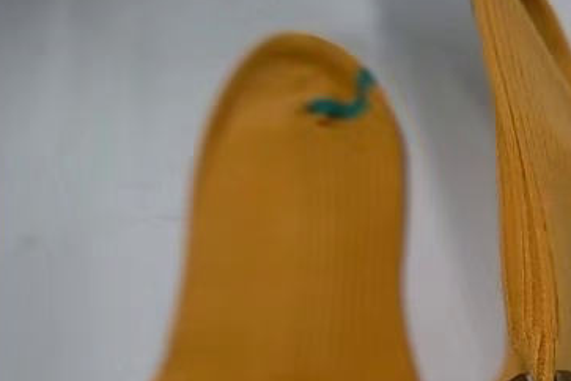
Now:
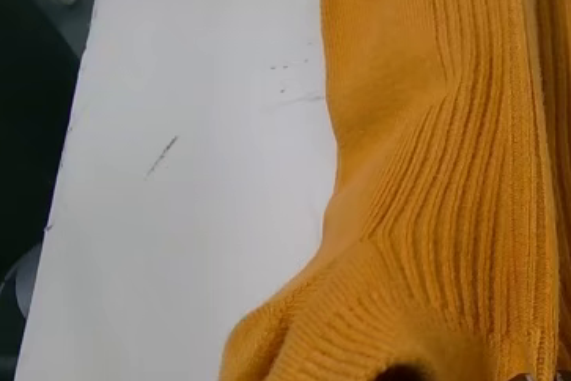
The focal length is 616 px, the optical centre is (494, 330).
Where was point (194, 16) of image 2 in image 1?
[33, 115]
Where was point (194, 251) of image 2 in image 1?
[16, 334]
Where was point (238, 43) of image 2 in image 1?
[77, 146]
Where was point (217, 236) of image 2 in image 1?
[42, 323]
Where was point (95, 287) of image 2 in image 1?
out of view
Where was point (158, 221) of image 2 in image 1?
out of view
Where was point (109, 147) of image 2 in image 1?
out of view
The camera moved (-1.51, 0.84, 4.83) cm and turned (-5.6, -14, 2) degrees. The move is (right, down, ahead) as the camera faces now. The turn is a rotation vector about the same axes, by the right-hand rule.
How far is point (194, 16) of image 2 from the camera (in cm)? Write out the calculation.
In image 1: (33, 115)
Lens distortion: too large to triangulate
Depth ≈ 21.6 cm
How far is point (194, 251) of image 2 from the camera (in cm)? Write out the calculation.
In image 1: (16, 334)
Lens distortion: too large to triangulate
Depth ≈ 18.0 cm
